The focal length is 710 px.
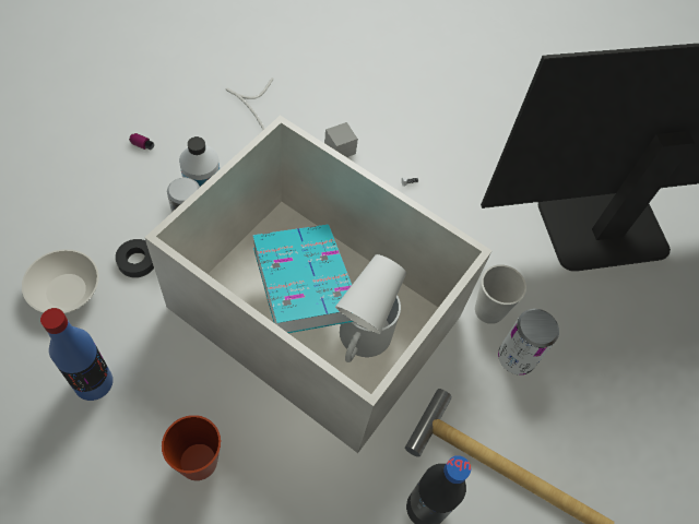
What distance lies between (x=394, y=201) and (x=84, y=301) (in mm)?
523

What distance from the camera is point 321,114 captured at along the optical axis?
144.1 centimetres

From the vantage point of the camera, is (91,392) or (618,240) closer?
(91,392)

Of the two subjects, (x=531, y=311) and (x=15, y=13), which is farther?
(x=15, y=13)

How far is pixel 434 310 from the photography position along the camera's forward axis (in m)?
1.231

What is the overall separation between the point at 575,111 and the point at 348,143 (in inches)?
18.29

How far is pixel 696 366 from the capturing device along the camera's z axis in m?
1.220

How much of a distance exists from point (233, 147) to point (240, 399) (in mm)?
508

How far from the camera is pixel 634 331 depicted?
1245mm

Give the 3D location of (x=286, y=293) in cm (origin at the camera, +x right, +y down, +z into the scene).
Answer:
(-9.4, 4.7, 107.1)

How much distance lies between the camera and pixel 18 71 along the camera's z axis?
143.4 cm

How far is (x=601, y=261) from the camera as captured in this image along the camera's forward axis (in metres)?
1.301

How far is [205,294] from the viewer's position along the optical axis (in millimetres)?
1015

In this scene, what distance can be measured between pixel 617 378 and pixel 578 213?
0.327m

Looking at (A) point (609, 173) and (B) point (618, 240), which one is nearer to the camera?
(A) point (609, 173)

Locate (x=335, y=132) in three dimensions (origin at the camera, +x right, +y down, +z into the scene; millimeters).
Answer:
(-26, -247, 1359)

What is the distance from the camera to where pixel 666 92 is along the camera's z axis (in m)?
1.021
